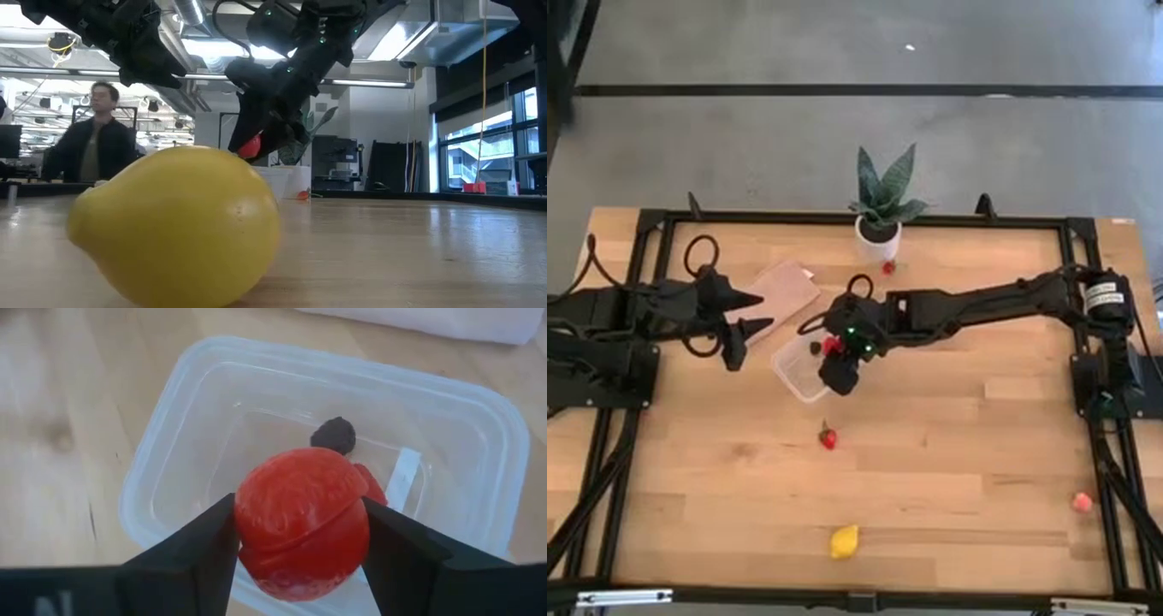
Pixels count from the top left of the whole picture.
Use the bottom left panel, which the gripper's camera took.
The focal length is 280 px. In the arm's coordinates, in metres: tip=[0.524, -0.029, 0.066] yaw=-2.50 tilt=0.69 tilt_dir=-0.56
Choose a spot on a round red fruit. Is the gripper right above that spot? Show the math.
Round red fruit: at (301, 521)
Going straight down, the gripper lands at: (302, 510)
Error right in the picture: about 0.005 m
Error up in the picture: about -0.006 m
Picture right, in the arm's axes = (cos(yaw), sin(yaw)) = (cos(-2.50), sin(-2.50)) = (-0.801, -0.598)
Picture up, in the arm's axes = (-sin(yaw), cos(yaw)) = (0.598, -0.801)
Move = error right * picture right + error up * picture up = 0.005 * (-0.801, -0.598) + (-0.006) * (0.598, -0.801) = (-0.008, 0.002) m
Target = tip + move = (0.524, -0.029) + (-0.008, 0.002) = (0.516, -0.027) m
Distance to move = sqrt((-0.008)^2 + 0.002^2) = 0.008 m
Lined up (within 0.02 m)? 0.008 < 0.02, so yes
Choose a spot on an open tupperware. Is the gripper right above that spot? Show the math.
Open tupperware: at (214, 419)
Going straight down, the gripper lands at: (302, 510)
Error right in the picture: about -0.066 m
Error up in the picture: about 0.065 m
Picture right, in the arm's axes = (cos(yaw), sin(yaw)) = (cos(-2.50), sin(-2.50)) = (-0.801, -0.598)
Picture up, in the arm's axes = (-sin(yaw), cos(yaw)) = (0.598, -0.801)
Move = error right * picture right + error up * picture up = -0.066 * (-0.801, -0.598) + 0.065 * (0.598, -0.801) = (0.092, -0.013) m
Target = tip + move = (0.524, -0.029) + (0.092, -0.013) = (0.616, -0.042) m
Distance to move = sqrt(0.092^2 + (-0.013)^2) = 0.093 m
Lined up (within 0.02 m)? 0.093 >= 0.02, so no
